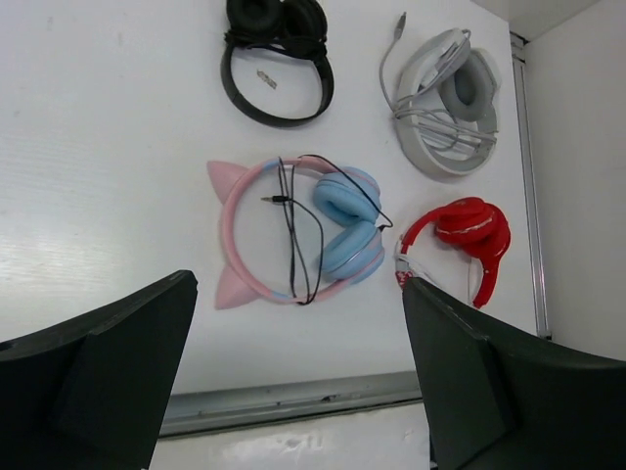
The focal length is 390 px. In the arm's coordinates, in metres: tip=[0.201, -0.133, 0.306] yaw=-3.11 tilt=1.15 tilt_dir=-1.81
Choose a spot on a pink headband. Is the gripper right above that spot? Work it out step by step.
Pink headband: at (240, 288)
Going straight down, the gripper lands at: (164, 300)
Error right in the image ≈ 0.082 m
Error up in the image ≈ 0.015 m
Image right, in the arm's axes = (cos(yaw), sin(yaw)) = (cos(-3.11), sin(-3.11)) = (-1.000, -0.032)
Image up, in the arm's axes = (-sin(yaw), cos(yaw)) = (0.032, -1.000)
Move = error right × image right + error up × image up = 0.082 × (-1.000, -0.032) + 0.015 × (0.032, -1.000) = (-0.082, -0.018) m
Goal = tip + move = (0.201, -0.133) + (-0.082, -0.018) = (0.119, -0.151) m
Distance to move = √((-0.082)² + (-0.018)²) = 0.084 m
Lined up (within 0.02 m)? 0.084 ≥ 0.02, so no
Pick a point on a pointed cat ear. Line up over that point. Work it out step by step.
Pointed cat ear: at (225, 173)
Going straight down, the gripper lands at: (164, 300)
Error right in the image ≈ 0.057 m
Error up in the image ≈ 0.148 m
Image right, in the arm's axes = (cos(yaw), sin(yaw)) = (cos(-3.11), sin(-3.11)) = (-1.000, -0.032)
Image up, in the arm's axes = (-sin(yaw), cos(yaw)) = (0.032, -1.000)
Move = error right × image right + error up × image up = 0.057 × (-1.000, -0.032) + 0.148 × (0.032, -1.000) = (-0.052, -0.150) m
Goal = tip + move = (0.201, -0.133) + (-0.052, -0.150) = (0.149, -0.283) m
Distance to move = √((-0.052)² + (-0.150)²) = 0.159 m
Already lined up (within 0.02 m)? 0.159 ≥ 0.02, so no
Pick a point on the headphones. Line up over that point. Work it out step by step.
Headphones: at (290, 28)
Going straight down, the gripper lands at: (164, 300)
Error right in the image ≈ 0.119 m
Error up in the image ≈ 0.345 m
Image right, in the arm's axes = (cos(yaw), sin(yaw)) = (cos(-3.11), sin(-3.11)) = (-1.000, -0.032)
Image up, in the arm's axes = (-sin(yaw), cos(yaw)) = (0.032, -1.000)
Move = error right × image right + error up × image up = 0.119 × (-1.000, -0.032) + 0.345 × (0.032, -1.000) = (-0.108, -0.349) m
Goal = tip + move = (0.201, -0.133) + (-0.108, -0.349) = (0.093, -0.482) m
Distance to move = √((-0.108)² + (-0.349)²) = 0.365 m
Already lined up (within 0.02 m)? 0.365 ≥ 0.02, so no
